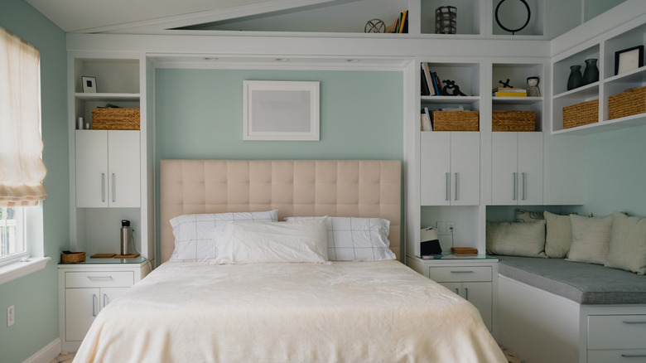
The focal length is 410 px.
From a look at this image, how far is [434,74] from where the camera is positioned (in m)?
3.61

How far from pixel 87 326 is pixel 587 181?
4.34 meters

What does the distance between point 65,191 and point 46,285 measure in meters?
0.73

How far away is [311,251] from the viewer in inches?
125

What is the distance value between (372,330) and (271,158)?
2.07m

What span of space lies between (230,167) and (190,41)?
1.11m

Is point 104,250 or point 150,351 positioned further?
point 104,250

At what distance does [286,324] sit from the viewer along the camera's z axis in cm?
206

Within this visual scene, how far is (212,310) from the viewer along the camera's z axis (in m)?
2.10

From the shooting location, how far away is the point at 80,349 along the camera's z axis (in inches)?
79.5

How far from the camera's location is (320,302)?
2.19 meters

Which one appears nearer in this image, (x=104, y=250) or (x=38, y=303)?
(x=38, y=303)

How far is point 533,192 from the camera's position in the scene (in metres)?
3.64

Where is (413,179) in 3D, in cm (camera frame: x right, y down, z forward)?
(80, -2, 362)

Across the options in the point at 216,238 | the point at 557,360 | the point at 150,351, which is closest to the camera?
the point at 150,351

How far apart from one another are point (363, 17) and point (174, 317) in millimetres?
3020

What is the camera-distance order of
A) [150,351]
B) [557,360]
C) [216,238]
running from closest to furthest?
[150,351] < [557,360] < [216,238]

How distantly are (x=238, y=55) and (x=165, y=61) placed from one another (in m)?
0.71

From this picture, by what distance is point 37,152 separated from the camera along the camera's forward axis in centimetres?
280

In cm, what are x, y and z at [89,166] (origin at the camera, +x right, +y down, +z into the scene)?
(-193, -13, 339)

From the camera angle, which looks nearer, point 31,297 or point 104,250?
point 31,297

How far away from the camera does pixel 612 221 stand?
3.13m

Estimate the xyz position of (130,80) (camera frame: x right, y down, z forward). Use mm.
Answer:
(-1720, -899, 3672)
